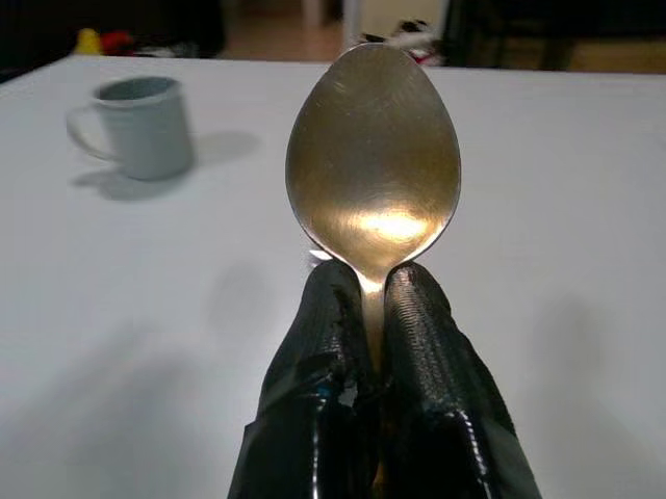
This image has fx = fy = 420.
Comparing how far the spot at (459, 349) and the gold-coloured metal spoon @ (373, 173) are from the camera, the nearer is the spot at (459, 349).
Of the spot at (159, 365) and the spot at (420, 322), the one nearer the lens is the spot at (420, 322).
The picture puts the spot at (575, 312) at a depth of 0.255 meters.
The distance separating the gold-coloured metal spoon @ (373, 173) and the spot at (405, 320) is roughly 0.049 meters.
The depth of the spot at (405, 320) is 0.074 meters.
The camera's distance to the spot at (543, 359) comes out to 0.229 meters.
